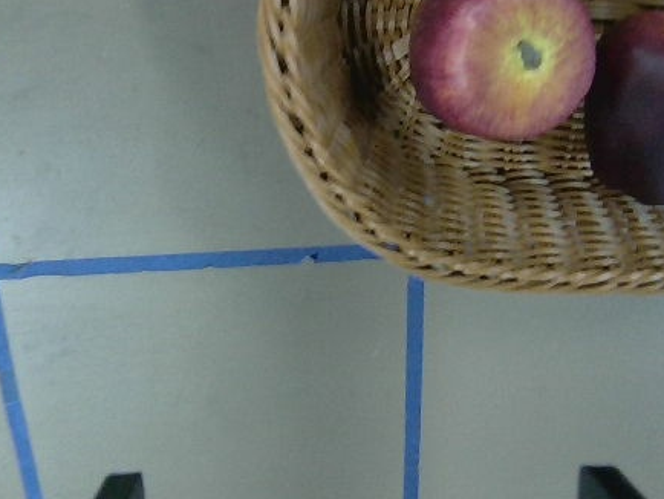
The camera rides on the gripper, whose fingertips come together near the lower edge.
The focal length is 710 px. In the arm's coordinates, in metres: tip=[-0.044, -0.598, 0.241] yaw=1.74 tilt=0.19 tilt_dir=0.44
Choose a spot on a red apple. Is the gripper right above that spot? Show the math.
Red apple: at (504, 31)
Going straight down, the gripper lands at: (306, 218)
Gap right in the image ~ 0.075 m
Gap up in the image ~ 0.096 m
Image right, in the arm's axes = (cos(yaw), sin(yaw)) = (cos(1.74), sin(1.74)) = (-0.168, 0.986)
Image up, in the arm's axes = (-sin(yaw), cos(yaw)) = (-0.986, -0.168)
Move = gap right * image right + gap up * image up = 0.075 * (-0.168, 0.986) + 0.096 * (-0.986, -0.168) = (-0.107, 0.058) m
New position = tip + move = (-0.044, -0.598) + (-0.107, 0.058) = (-0.151, -0.540) m
Length of the move = sqrt((-0.107)**2 + 0.058**2) = 0.122 m
Lined up (within 0.02 m)? 0.122 >= 0.02, so no
